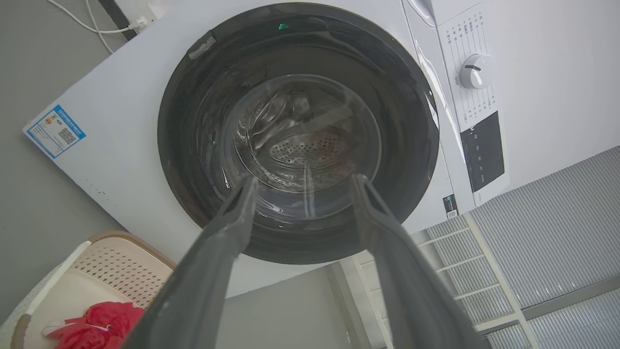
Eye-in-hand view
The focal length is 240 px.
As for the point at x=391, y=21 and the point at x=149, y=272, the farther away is the point at x=149, y=272.
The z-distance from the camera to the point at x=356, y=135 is 0.469 m.
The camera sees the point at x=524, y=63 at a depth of 0.425 m.
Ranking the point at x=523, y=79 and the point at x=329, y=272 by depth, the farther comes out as the point at x=329, y=272.
